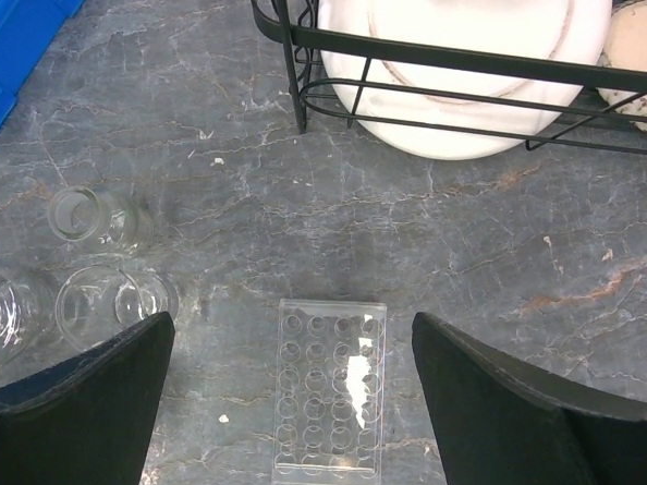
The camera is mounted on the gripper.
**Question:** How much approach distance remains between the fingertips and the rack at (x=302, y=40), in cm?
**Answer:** The along-axis distance from the fingertips to the rack at (x=302, y=40) works out to 12 cm.

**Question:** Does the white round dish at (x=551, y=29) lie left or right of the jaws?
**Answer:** Measured against the claw, the white round dish at (x=551, y=29) lies right.

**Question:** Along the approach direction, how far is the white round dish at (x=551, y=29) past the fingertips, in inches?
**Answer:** Along the tool axis, the white round dish at (x=551, y=29) sits beyond the tool tip by 9 in.

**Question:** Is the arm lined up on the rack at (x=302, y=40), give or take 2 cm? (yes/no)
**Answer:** No.

